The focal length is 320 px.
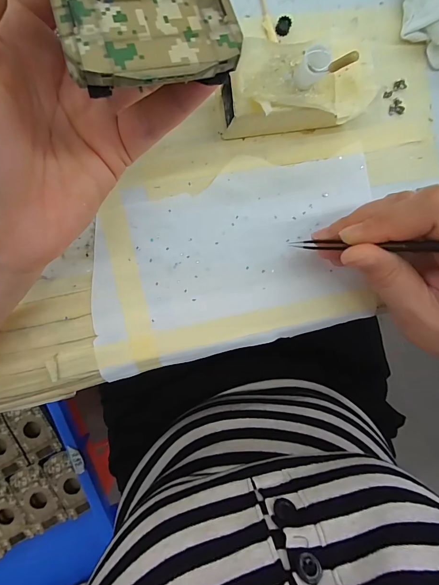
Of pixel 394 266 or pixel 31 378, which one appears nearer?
pixel 394 266

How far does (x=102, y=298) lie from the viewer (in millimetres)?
188

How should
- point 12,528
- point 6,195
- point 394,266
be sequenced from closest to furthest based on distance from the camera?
point 6,195, point 394,266, point 12,528

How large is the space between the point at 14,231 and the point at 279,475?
0.664ft

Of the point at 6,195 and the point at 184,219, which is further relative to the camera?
the point at 184,219

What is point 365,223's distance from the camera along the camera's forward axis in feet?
0.527

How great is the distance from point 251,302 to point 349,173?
10.5 cm

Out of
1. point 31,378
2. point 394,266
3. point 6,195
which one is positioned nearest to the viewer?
point 6,195

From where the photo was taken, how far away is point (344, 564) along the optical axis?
16.6 centimetres

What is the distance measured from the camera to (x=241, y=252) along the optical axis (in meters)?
0.201

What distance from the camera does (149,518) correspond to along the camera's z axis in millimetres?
190

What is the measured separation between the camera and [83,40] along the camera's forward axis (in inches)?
2.97

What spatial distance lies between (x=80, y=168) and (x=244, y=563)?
7.99 inches

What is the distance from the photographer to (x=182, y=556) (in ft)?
0.551

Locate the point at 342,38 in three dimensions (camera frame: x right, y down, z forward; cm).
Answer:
(6.5, -13.5, 16.4)

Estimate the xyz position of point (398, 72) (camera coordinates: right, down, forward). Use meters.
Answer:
(0.115, -0.143, 0.203)

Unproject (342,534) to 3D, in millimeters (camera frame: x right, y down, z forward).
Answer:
(63, 125, 176)

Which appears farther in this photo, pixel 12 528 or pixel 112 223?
pixel 12 528

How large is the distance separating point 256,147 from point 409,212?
3.76 inches

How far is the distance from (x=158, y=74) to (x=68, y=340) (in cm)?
15.4

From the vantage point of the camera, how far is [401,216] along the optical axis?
147mm

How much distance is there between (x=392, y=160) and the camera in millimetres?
211

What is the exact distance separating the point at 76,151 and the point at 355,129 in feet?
0.566
